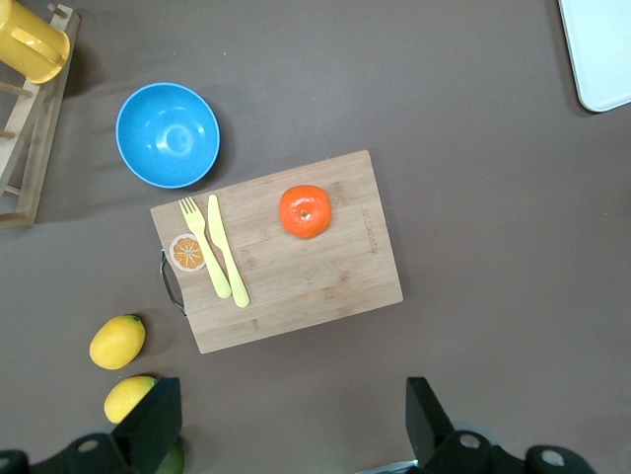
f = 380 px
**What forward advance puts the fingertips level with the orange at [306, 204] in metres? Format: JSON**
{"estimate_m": 0.348}

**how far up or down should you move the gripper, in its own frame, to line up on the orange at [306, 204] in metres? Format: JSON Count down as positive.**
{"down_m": -0.080}

